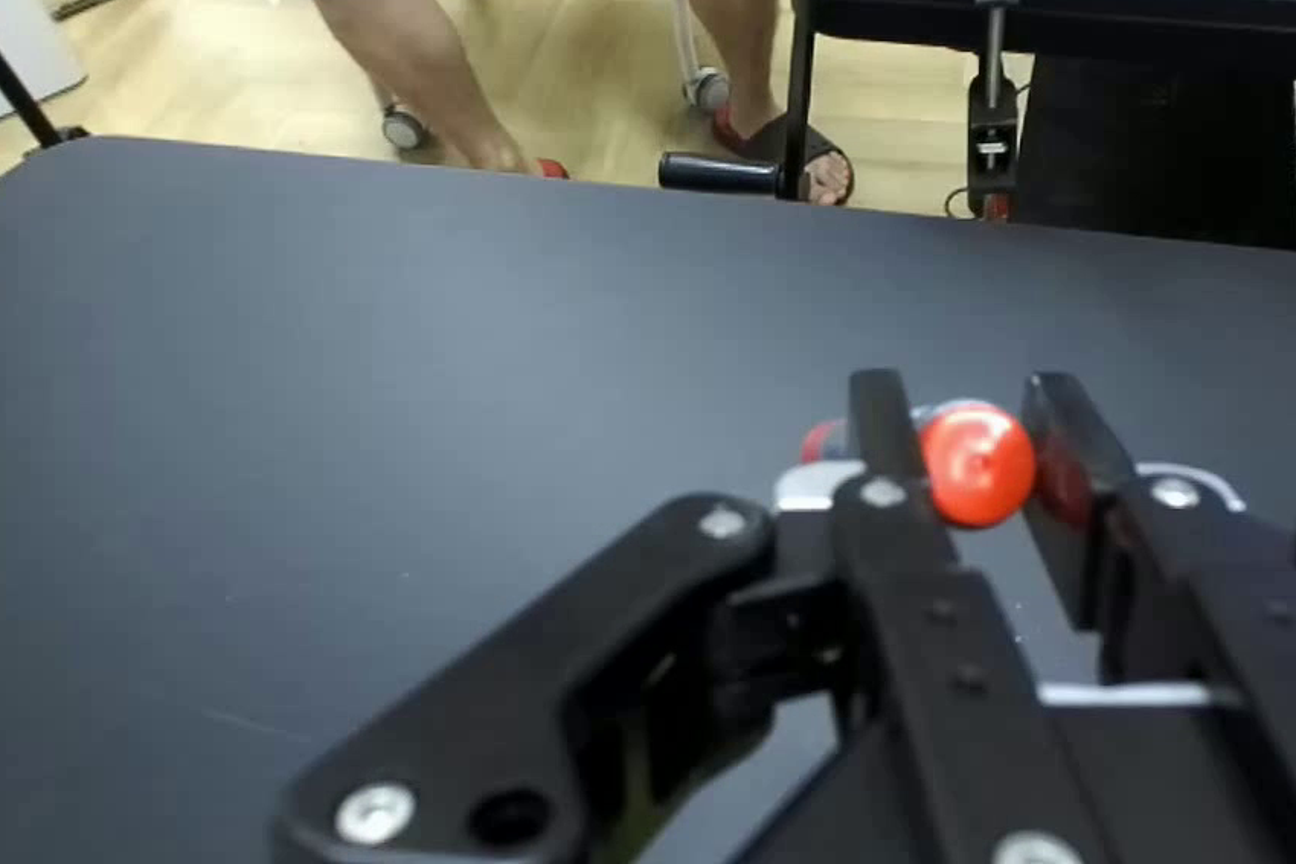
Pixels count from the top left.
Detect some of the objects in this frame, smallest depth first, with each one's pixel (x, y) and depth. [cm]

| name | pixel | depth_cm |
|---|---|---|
| black metal pole | [792, 166] | 68.7 |
| black sandal | [767, 145] | 167.7 |

